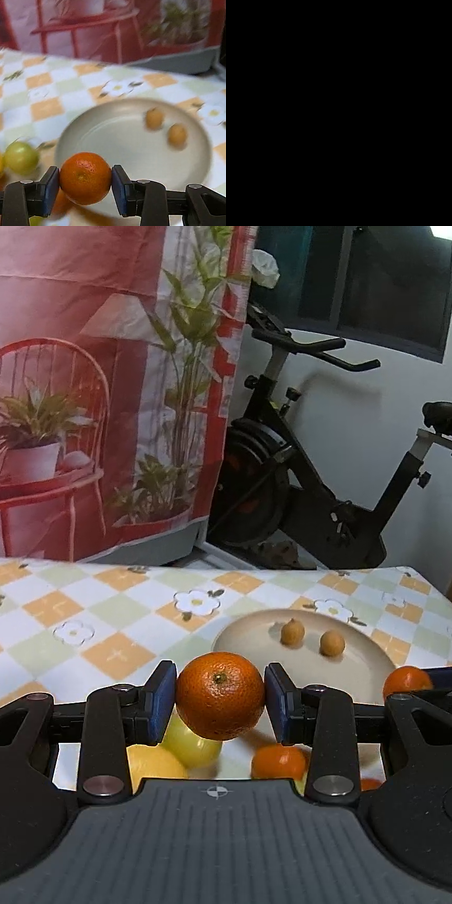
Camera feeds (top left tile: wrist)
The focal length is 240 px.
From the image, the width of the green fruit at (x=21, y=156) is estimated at 4.6 cm.
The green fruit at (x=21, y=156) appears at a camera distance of 28.3 cm.
